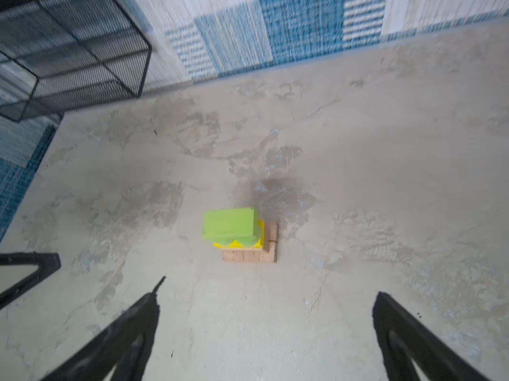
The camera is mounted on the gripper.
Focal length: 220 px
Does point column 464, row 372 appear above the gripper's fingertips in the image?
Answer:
No.
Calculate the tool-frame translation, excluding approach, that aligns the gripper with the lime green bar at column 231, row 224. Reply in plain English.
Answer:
Go 3.6 centimeters to the left and 5.7 centimeters down.
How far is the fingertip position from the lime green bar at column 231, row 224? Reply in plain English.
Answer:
approx 15.0 centimeters
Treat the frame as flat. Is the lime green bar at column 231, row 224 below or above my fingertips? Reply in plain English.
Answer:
The lime green bar at column 231, row 224 appears above the fingertips in the frame.
